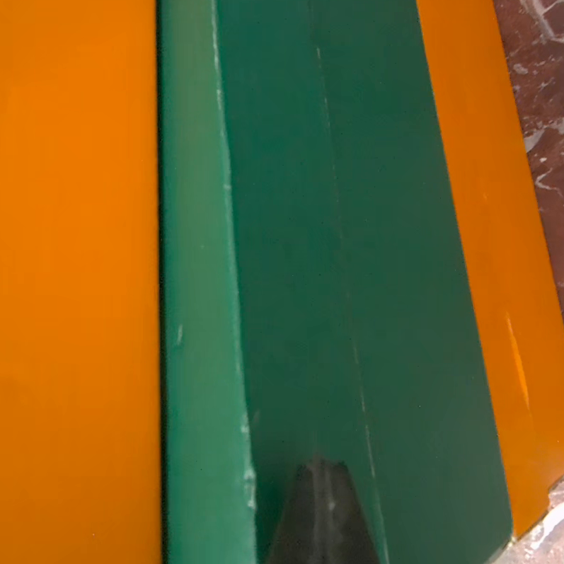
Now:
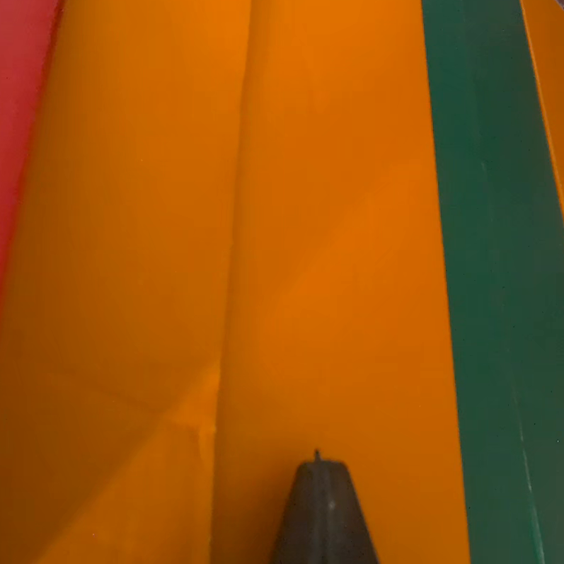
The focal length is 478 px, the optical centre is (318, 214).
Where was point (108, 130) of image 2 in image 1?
out of view
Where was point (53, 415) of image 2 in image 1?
out of view
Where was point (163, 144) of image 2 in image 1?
out of view
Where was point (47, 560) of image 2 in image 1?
out of view
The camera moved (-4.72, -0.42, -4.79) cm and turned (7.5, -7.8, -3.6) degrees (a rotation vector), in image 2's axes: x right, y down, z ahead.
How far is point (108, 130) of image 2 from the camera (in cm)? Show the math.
Same point in image 1: out of view, so can't triangulate
Depth: about 8.3 cm
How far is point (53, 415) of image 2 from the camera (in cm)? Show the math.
Same point in image 1: out of view, so can't triangulate
Depth: about 7.0 cm
